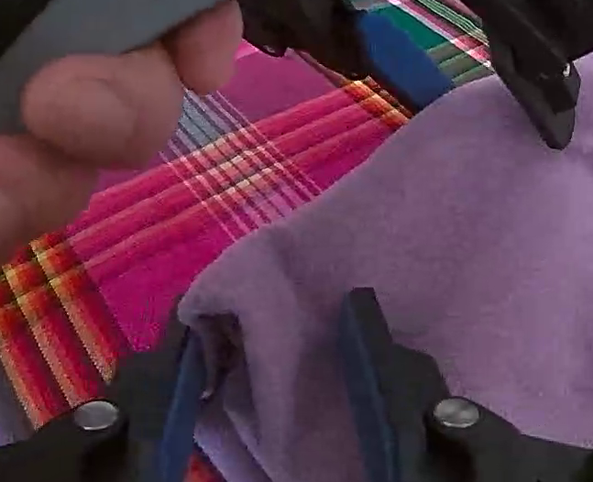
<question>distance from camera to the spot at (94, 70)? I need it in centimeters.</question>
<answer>6.7 cm</answer>
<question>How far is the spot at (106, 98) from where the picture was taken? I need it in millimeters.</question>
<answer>68 mm</answer>
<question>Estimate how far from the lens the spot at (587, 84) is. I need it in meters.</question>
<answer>0.194 m</answer>
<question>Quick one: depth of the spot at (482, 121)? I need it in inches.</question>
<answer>6.7 in</answer>
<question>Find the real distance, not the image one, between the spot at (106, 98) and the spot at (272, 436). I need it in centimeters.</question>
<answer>7.8 cm</answer>
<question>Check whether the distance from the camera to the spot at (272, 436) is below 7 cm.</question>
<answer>No</answer>
